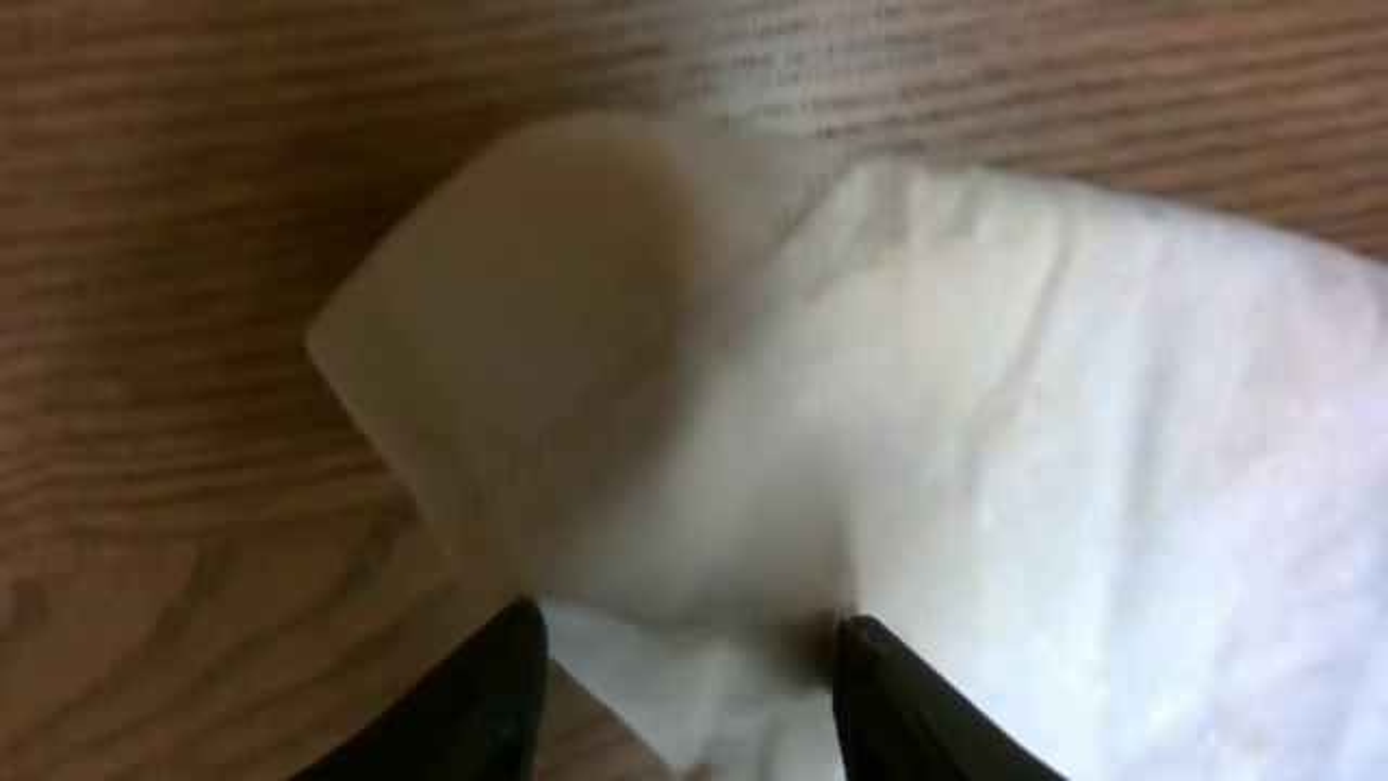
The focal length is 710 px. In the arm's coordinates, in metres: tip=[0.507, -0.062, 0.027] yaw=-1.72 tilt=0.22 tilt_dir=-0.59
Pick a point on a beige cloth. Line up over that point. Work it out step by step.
Beige cloth: at (764, 380)
Where the gripper would land: (681, 580)
Gap right in the picture ≈ 0.013 m
Gap up in the picture ≈ 0.031 m
Picture right, in the arm's axes = (cos(yaw), sin(yaw)) = (cos(-1.72), sin(-1.72)) = (-0.149, -0.989)
Picture up, in the arm's axes = (-sin(yaw), cos(yaw)) = (0.989, -0.149)
Move = gap right × picture right + gap up × picture up = 0.013 × (-0.149, -0.989) + 0.031 × (0.989, -0.149) = (0.029, -0.017) m
Target = tip + move = (0.507, -0.062) + (0.029, -0.017) = (0.536, -0.079) m
Length of the move = √(0.029² + (-0.017)²) = 0.034 m
Lined up before moving (within 0.02 m)? 0.034 ≥ 0.02, so no
